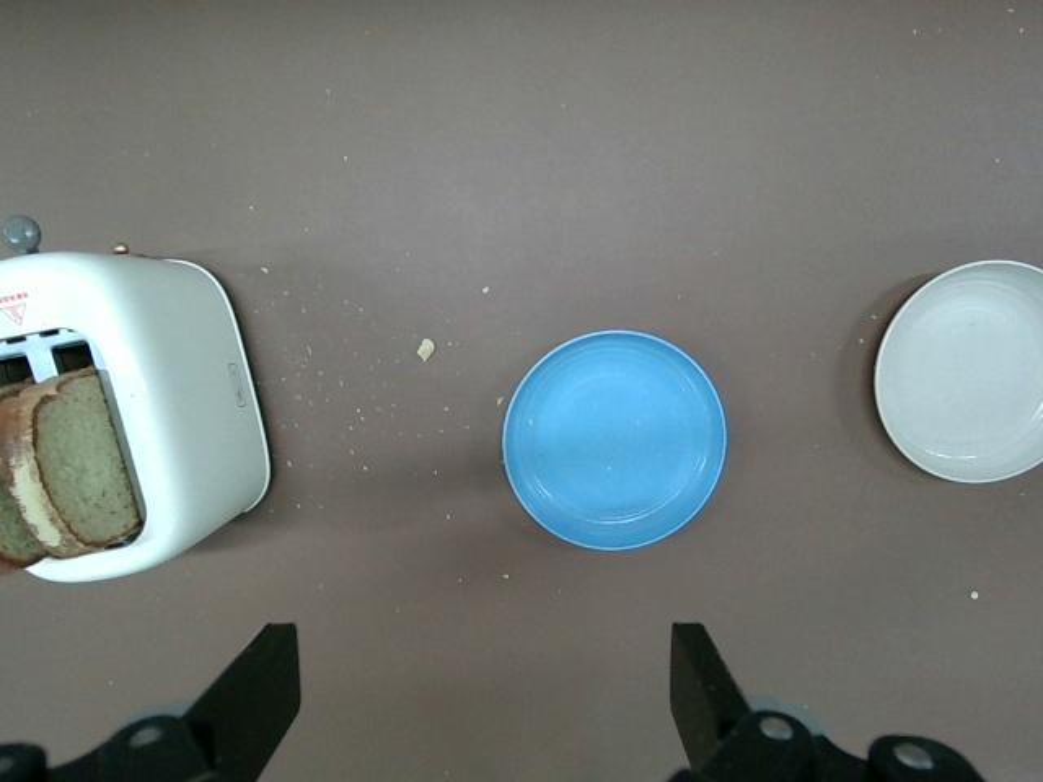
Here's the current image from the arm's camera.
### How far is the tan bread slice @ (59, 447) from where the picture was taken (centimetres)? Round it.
37

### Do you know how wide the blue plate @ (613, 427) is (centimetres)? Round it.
20

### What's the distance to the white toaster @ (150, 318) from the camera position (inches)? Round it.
17

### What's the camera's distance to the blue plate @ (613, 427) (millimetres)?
574

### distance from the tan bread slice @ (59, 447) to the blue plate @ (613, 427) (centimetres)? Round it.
41

